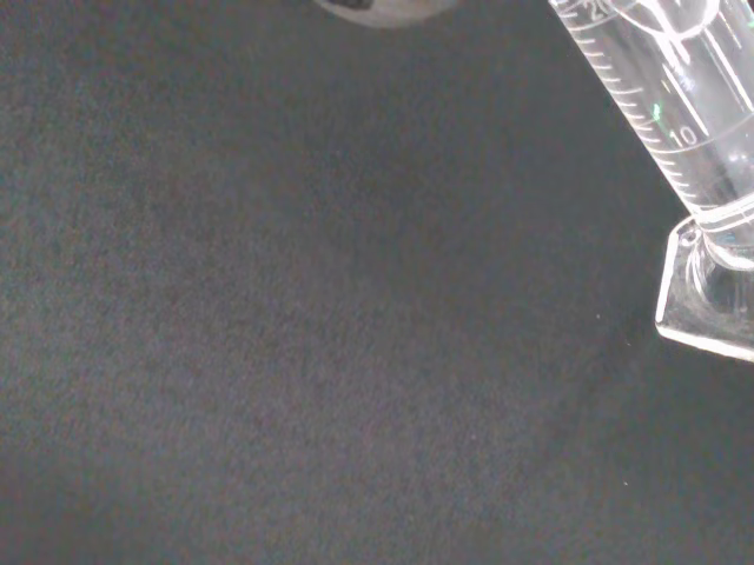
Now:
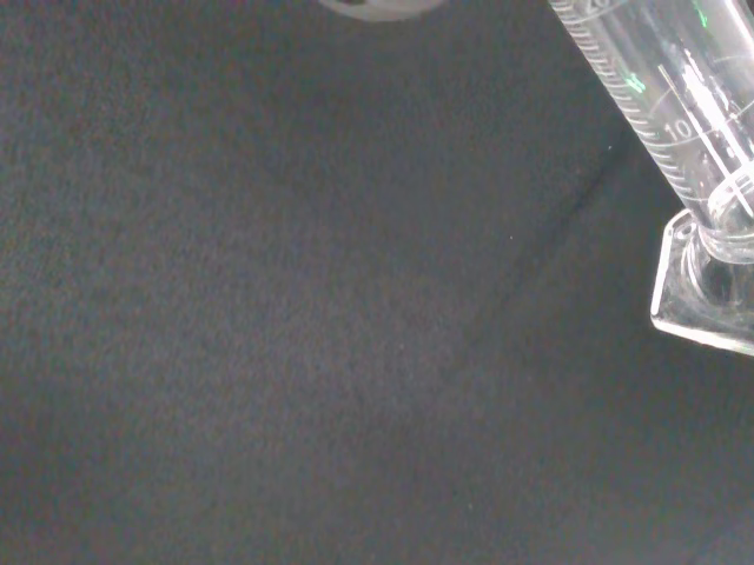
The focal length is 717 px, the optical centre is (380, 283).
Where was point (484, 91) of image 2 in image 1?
[562, 155]
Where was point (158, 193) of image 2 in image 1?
[216, 259]
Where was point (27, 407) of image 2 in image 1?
[72, 484]
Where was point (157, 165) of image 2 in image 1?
[216, 230]
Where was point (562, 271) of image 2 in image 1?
[659, 357]
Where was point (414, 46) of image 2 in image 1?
[484, 109]
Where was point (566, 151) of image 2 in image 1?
[657, 221]
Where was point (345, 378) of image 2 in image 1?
[410, 470]
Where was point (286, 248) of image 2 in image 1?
[347, 321]
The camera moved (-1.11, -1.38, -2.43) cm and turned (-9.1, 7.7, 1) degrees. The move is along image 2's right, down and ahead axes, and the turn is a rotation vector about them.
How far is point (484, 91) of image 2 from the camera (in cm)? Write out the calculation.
Match in image 1: (562, 155)
Lens distortion: small
Corrected for the turn = (562, 155) rotated by (9.1, -7.7, -1) degrees = (464, 35)
Disparity in y = 35 - 91 = -56 px
Pixels from centre = 35 - 283 = -248 px
Depth = (focal length × move down - pixels from centre × move ahead) / disparity = (717 × (-1.38) - (-248) × (-2.43)) / (-56) = (-989.46 - 602.64) / (-56) = -1592.1 / (-56) = 28.4 cm
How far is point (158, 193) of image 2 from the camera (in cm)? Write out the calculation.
Match in image 1: (216, 259)
Lens distortion: small
Corrected for the turn = (216, 259) rotated by (9.1, -7.7, -1) degrees = (105, 144)
Disparity in x = 105 - 158 = -53 px
Pixels from centre = 105 - 380 = -275 px
Depth = (focal length × move right - pixels from centre × move ahead) / disparity = (717 × (-1.11) - (-275) × (-2.43)) / (-53) = (-795.87 - 668.25) / (-53) = -1464.12 / (-53) = 27.6 cm
